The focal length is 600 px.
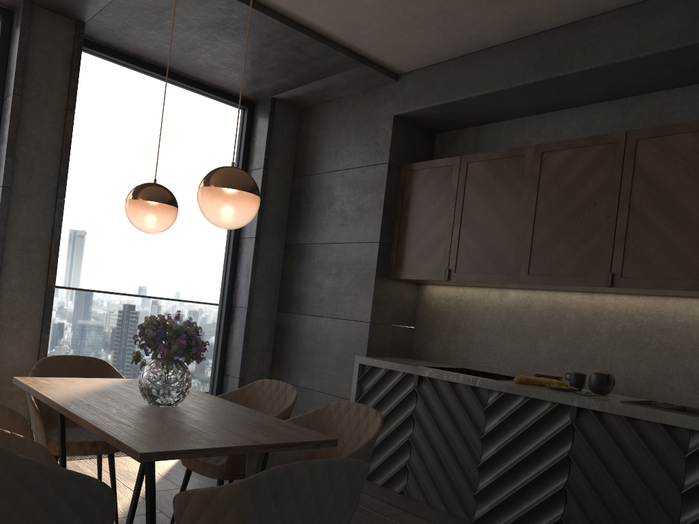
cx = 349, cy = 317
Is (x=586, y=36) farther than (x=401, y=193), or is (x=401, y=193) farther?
(x=401, y=193)

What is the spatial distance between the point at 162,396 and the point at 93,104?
295 cm

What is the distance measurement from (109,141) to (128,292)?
1146 millimetres

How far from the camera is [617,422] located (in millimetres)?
3005

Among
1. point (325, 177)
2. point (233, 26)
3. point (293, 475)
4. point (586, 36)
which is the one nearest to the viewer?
point (293, 475)

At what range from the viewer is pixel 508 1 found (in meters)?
3.31

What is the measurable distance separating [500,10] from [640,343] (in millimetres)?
2070

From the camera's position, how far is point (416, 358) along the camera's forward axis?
4.76 meters

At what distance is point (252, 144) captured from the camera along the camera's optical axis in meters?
5.26

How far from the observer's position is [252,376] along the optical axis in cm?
524

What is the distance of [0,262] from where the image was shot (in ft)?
12.7

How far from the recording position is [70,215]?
4.40m

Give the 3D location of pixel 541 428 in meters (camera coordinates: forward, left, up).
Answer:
(3.30, -1.05, -0.61)

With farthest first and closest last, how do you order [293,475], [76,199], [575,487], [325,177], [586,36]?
[325,177] → [76,199] → [586,36] → [575,487] → [293,475]

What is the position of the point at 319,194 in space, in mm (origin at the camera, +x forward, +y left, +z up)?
(5054, 255, 1027)

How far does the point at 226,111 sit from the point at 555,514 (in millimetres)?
4051

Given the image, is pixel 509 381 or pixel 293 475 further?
pixel 509 381

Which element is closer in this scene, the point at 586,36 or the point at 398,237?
the point at 586,36

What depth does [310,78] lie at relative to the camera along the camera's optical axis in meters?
4.62

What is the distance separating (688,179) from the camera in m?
3.06

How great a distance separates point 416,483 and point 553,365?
46.1 inches

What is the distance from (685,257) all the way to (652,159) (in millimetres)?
568

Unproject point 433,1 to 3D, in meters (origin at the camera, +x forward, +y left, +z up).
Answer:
(3.40, -0.47, 1.78)
